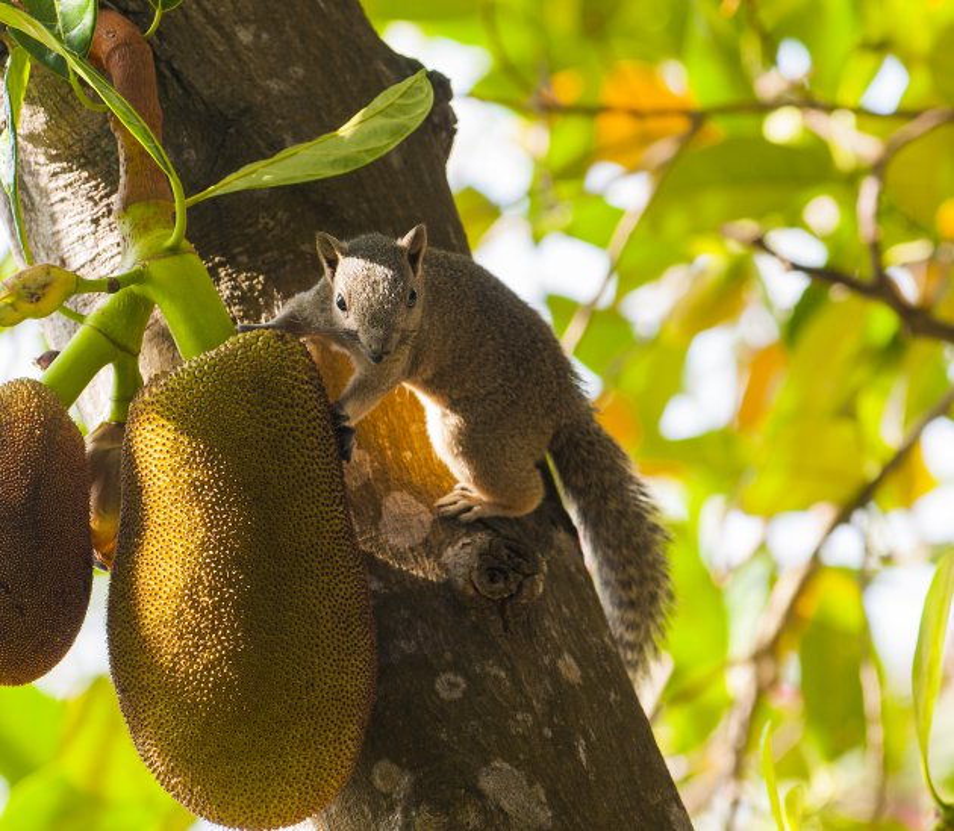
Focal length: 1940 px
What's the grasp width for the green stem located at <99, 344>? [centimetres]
Best guess: 2.5 centimetres.
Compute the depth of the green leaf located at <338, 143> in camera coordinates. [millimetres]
Roughly 1012 millimetres from the viewpoint.
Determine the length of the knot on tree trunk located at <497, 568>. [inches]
It's about 2.2 inches long.
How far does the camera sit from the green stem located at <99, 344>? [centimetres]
Estimated at 102.2 centimetres.
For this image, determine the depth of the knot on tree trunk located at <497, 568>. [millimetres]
I'd say 1065 millimetres.
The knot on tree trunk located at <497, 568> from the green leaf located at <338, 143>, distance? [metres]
0.247 metres or so.
